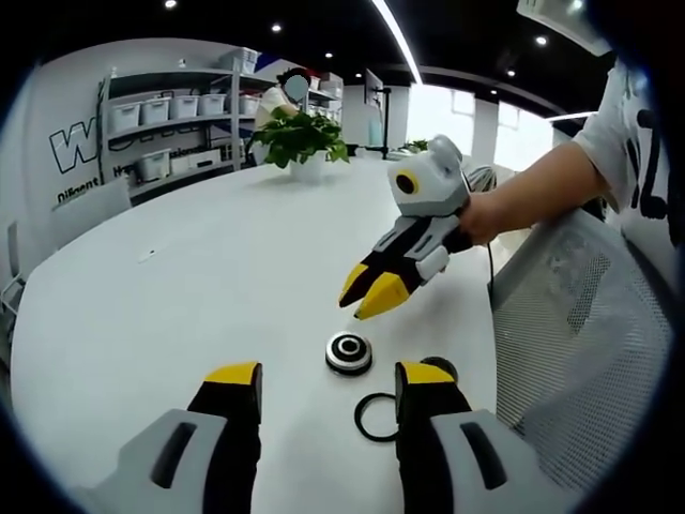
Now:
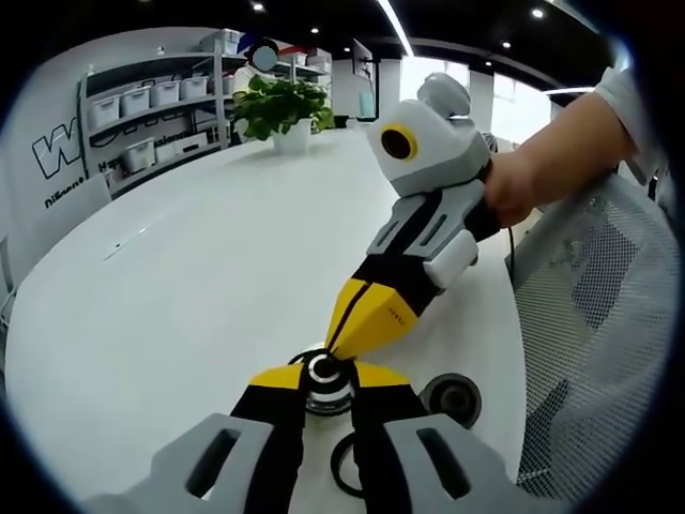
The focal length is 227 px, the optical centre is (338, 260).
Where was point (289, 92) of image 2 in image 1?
[308, 124]
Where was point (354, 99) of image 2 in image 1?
[364, 127]
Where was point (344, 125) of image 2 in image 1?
[353, 154]
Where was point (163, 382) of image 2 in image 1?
[217, 358]
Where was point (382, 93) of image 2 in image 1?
[390, 122]
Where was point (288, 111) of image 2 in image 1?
[306, 143]
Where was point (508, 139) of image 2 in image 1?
[510, 167]
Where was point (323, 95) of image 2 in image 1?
[339, 130]
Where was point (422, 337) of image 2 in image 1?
[415, 330]
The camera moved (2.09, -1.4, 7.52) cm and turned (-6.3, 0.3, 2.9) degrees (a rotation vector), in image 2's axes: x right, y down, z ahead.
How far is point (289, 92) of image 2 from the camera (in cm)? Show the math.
In image 1: (308, 124)
Lens distortion: too large to triangulate
Depth by eye ≈ 57.9 cm
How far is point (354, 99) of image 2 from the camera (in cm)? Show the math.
In image 1: (364, 127)
Lens distortion: too large to triangulate
Depth by eye ≈ 407.1 cm
